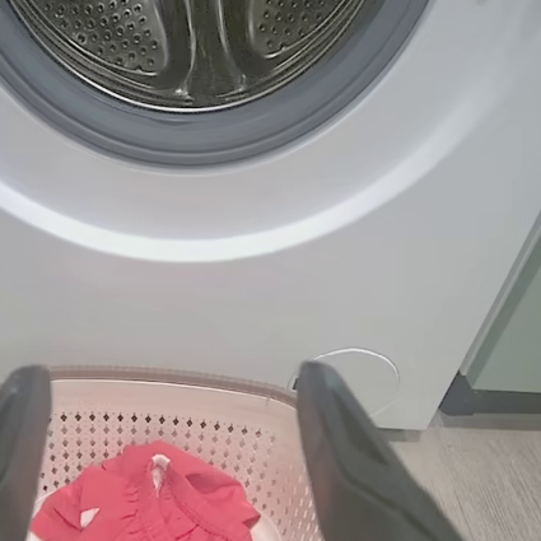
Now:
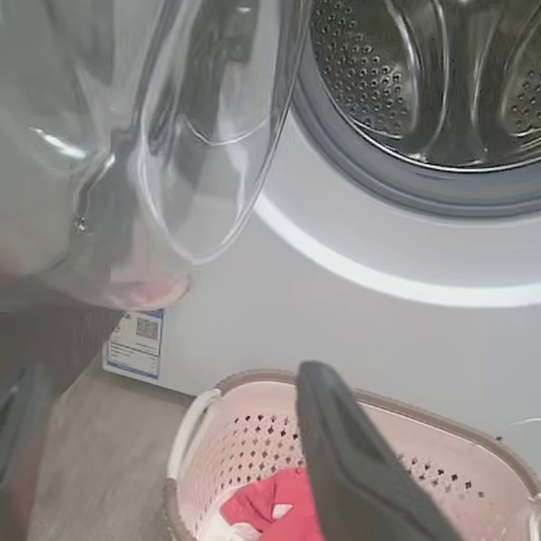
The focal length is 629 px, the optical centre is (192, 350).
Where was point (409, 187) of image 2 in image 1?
[149, 141]
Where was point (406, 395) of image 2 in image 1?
[193, 363]
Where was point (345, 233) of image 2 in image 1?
[90, 199]
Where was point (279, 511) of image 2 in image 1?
[86, 517]
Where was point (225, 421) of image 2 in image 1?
hidden
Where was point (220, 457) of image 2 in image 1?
hidden
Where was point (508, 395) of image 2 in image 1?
[296, 336]
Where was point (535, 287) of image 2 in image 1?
[297, 224]
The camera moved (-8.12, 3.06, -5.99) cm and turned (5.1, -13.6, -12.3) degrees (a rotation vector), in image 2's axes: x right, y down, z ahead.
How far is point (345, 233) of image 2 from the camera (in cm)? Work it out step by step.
In image 1: (90, 199)
Lens distortion: small
Without the rotation = (90, 199) rotated by (-5.1, 13.6, 12.3) degrees = (268, 256)
Parallax in x = 268 - 345 = -77 px
Pixels from centre = 268 - 192 = 76 px
Depth = (focal length × move right - pixels from centre × move ahead) / parallax = (629 × (-8.12) - 76 × (-5.99)) / (-77) = (-5107.48 - (-455.24)) / (-77) = -4652.24 / (-77) = 60.4 cm
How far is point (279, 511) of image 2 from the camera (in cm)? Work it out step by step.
In image 1: (86, 517)
Lens distortion: small
Without the rotation = (86, 517) rotated by (-5.1, 13.6, 12.3) degrees = (195, 564)
Parallax in x = 195 - 279 = -84 px
Pixels from centre = 195 - 192 = 3 px
Depth = (focal length × move right - pixels from centre × move ahead) / parallax = (629 × (-8.12) - 3 × (-5.99)) / (-84) = (-5107.48 - (-17.97)) / (-84) = -5089.51 / (-84) = 60.6 cm
